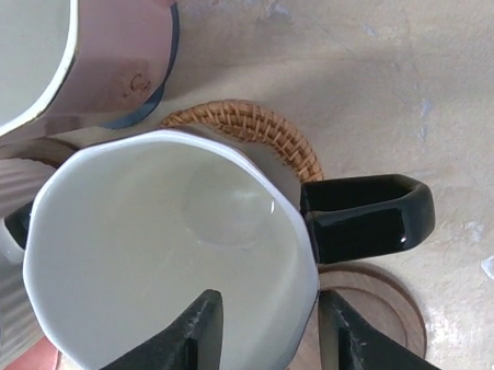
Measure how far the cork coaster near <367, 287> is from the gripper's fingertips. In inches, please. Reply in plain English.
Distance from the fingertips to the cork coaster near <367, 287>: 4.2 inches.
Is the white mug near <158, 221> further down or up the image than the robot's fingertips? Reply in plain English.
In the image, the white mug near <158, 221> appears further up.
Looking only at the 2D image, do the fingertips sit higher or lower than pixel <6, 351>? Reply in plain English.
In the 2D image, the fingertips appear higher than pixel <6, 351>.
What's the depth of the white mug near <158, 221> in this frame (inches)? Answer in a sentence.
From the lens, the white mug near <158, 221> is about 7.4 inches away.
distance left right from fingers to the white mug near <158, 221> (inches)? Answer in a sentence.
The horizontal offset in the image from the tool tip to the white mug near <158, 221> is 1.7 inches to the left.
